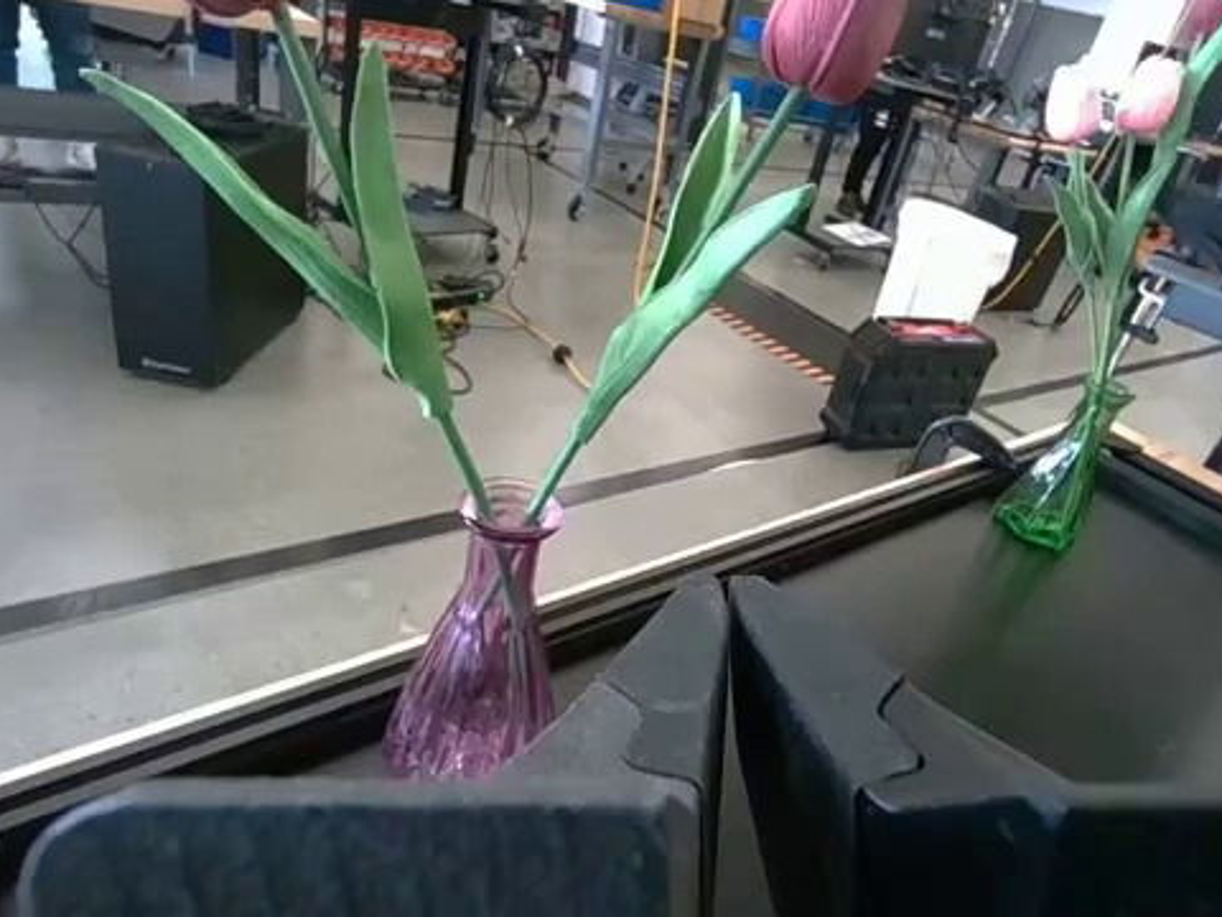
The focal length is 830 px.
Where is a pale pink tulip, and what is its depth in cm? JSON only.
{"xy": [1073, 113], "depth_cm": 51.2}
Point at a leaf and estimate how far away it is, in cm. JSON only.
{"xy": [706, 177], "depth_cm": 24.3}
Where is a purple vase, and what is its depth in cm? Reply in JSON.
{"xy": [474, 704], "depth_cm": 29.8}
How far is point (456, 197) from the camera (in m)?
3.400
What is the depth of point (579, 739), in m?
0.063
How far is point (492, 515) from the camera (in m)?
0.270
